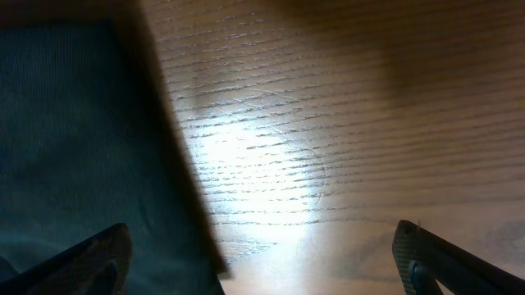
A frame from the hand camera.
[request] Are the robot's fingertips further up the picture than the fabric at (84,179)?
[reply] no
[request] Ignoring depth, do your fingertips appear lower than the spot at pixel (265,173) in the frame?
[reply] yes
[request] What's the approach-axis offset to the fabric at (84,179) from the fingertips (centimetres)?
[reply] 4.8 cm
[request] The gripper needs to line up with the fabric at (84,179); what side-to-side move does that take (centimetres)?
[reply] left by 9.3 cm
